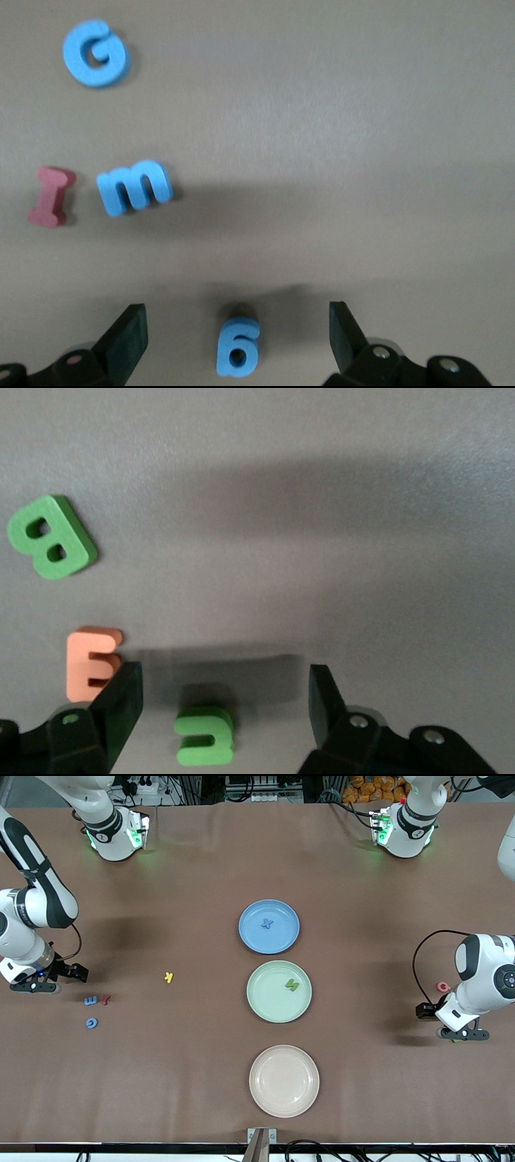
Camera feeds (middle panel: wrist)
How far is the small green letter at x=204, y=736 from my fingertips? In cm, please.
2.3 cm
